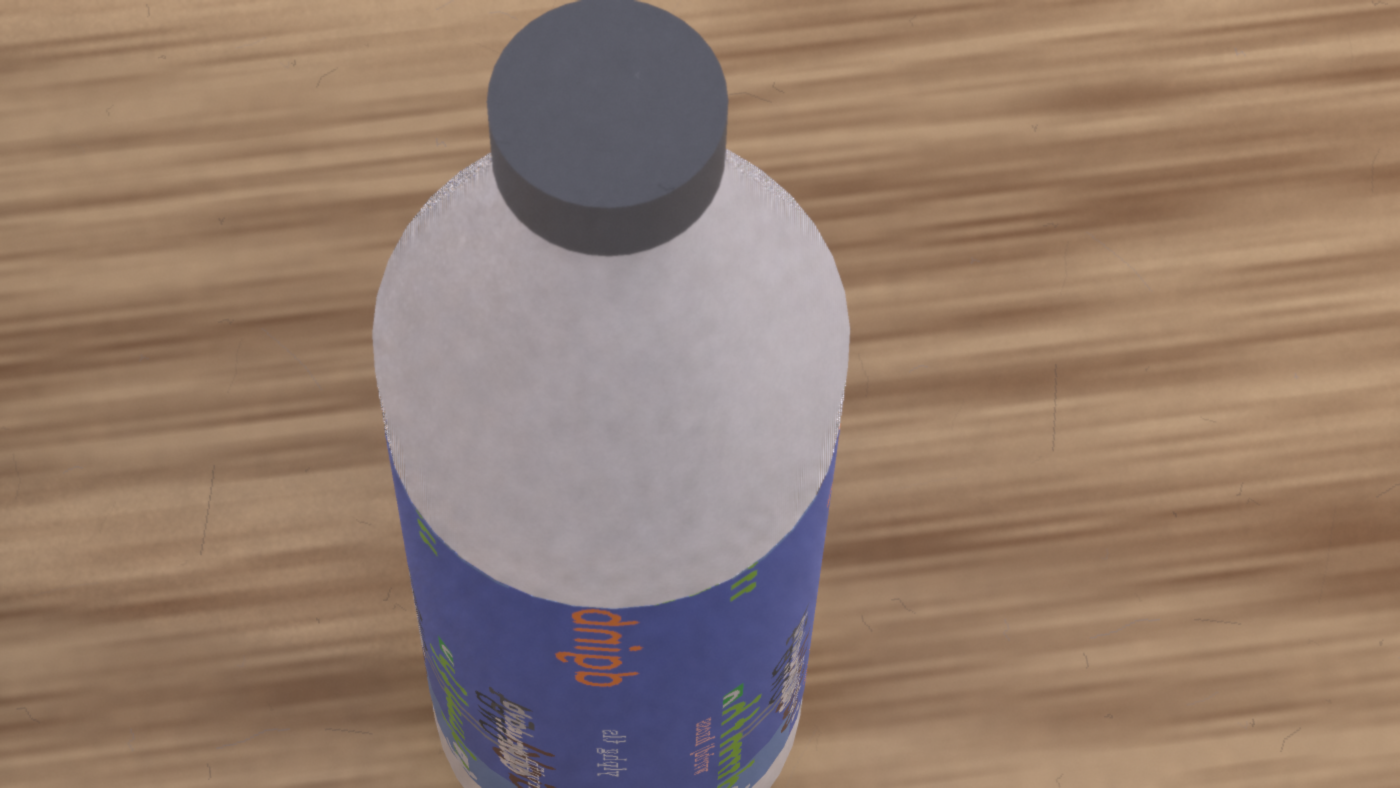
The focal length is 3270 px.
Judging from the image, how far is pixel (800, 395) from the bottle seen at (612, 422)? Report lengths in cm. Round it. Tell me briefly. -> The distance of pixel (800, 395) from the bottle seen at (612, 422) is about 3 cm.
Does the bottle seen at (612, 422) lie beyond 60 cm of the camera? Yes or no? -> no
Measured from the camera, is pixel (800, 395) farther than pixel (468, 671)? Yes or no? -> no
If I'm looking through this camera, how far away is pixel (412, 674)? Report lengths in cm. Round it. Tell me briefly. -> Measured from the camera, pixel (412, 674) is 60 cm away.
